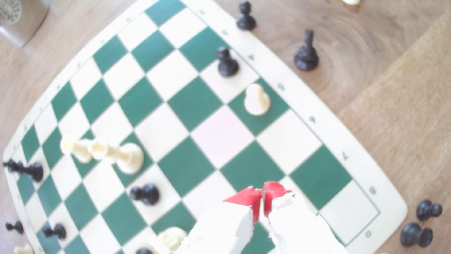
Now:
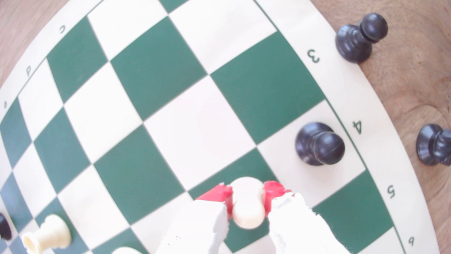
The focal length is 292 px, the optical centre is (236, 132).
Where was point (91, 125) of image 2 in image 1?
[118, 81]
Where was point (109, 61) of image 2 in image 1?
[129, 51]
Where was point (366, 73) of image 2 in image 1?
[254, 34]
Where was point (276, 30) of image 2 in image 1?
[207, 26]
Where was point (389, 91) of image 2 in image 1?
[269, 38]
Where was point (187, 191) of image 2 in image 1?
[166, 101]
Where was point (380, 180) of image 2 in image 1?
[271, 81]
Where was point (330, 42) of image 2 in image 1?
[233, 24]
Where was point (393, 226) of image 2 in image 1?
[291, 108]
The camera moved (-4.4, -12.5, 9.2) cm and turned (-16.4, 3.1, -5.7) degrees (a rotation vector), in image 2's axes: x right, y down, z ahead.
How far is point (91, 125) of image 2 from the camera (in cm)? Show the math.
In image 1: (118, 81)
Lens distortion: too large to triangulate
Depth by eye ≈ 12.9 cm
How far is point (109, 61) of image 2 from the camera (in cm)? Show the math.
In image 1: (129, 51)
Lens distortion: too large to triangulate
Depth by eye ≈ 12.7 cm
